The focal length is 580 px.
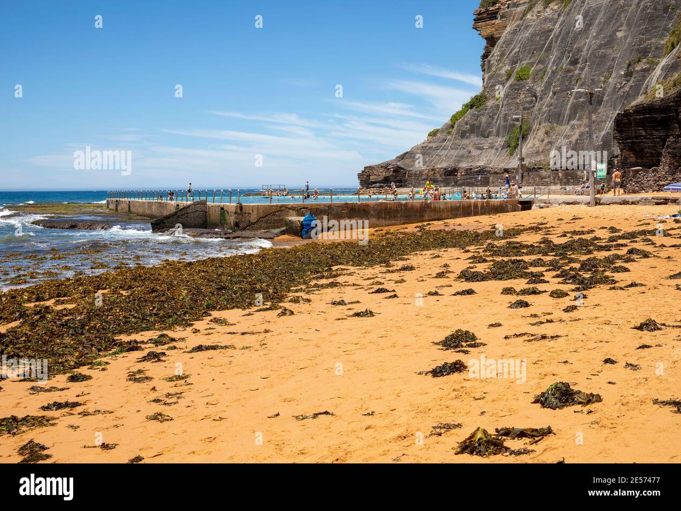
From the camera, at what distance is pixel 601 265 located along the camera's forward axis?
576 inches

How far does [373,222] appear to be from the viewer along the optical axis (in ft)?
116

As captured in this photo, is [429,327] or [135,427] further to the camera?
[429,327]

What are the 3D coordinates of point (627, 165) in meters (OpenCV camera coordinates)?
(21.59, -6.78, 43.34)

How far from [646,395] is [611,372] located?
0.88m

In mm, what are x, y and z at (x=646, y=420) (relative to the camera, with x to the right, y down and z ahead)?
(2724, 1467, 5125)

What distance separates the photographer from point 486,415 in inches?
225

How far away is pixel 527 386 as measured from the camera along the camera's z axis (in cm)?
646

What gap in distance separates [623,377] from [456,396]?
185 centimetres

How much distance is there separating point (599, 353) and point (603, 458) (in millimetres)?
3202

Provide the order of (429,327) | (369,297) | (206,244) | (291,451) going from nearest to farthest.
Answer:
(291,451) < (429,327) < (369,297) < (206,244)

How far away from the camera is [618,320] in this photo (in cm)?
905

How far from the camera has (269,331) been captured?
10.7 meters

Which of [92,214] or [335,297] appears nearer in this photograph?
[335,297]

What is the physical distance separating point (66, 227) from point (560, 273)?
138 feet

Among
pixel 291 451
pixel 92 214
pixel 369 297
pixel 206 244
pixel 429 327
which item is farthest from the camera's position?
pixel 92 214

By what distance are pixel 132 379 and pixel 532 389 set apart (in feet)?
17.6

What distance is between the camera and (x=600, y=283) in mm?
12422

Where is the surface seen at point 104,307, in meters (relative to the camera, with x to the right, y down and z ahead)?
(-5.51, 1.21, 13.41)

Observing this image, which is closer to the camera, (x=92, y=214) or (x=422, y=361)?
(x=422, y=361)

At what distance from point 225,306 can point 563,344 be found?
7.90m

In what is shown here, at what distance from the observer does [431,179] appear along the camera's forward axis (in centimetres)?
7614

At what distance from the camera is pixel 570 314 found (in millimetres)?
9849
